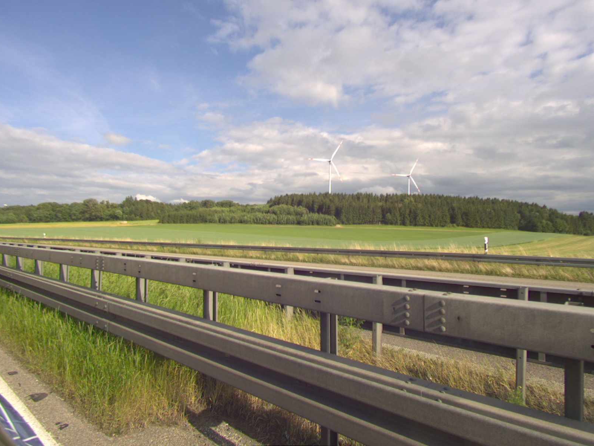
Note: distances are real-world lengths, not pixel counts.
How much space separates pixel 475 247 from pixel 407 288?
7.02m

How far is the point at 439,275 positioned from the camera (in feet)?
44.3

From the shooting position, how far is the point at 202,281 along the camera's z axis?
40.3ft

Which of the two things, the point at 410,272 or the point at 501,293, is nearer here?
the point at 501,293

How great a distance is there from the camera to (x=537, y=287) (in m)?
10.4

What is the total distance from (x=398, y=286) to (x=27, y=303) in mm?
8804

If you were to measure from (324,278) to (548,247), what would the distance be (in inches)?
315

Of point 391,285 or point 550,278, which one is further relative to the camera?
point 550,278

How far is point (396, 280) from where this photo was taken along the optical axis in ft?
39.6

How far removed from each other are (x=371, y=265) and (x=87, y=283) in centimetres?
1299

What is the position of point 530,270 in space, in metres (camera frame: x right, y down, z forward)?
(8.39, 1.66, 13.36)

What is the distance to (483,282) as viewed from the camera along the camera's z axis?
1159 cm

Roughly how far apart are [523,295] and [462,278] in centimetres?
322

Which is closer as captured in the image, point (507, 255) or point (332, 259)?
point (507, 255)

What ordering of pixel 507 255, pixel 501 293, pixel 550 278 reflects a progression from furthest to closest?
pixel 507 255 → pixel 550 278 → pixel 501 293

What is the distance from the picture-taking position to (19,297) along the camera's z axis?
6409 mm

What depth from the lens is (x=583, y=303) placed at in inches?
320

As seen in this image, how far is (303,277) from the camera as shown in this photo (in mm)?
13274

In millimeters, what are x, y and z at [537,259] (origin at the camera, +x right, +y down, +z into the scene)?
(8629, 1285, 13356)

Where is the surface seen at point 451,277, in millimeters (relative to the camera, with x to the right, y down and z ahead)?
(5225, 1800, 12559)

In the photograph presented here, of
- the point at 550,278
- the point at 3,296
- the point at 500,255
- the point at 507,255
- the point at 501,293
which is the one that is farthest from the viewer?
the point at 507,255

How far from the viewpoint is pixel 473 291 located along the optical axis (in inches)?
393

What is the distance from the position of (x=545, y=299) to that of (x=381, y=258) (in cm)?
911
